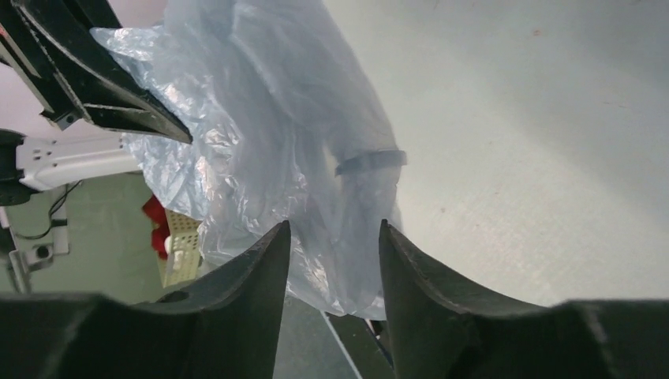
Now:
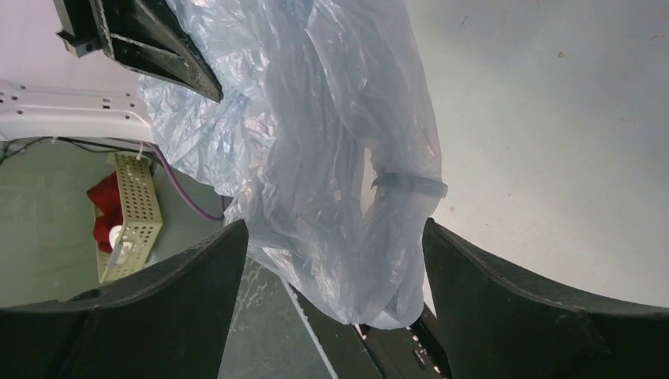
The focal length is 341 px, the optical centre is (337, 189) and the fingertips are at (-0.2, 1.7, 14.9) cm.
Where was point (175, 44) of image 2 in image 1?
[138, 101]
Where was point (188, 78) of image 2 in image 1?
[160, 127]
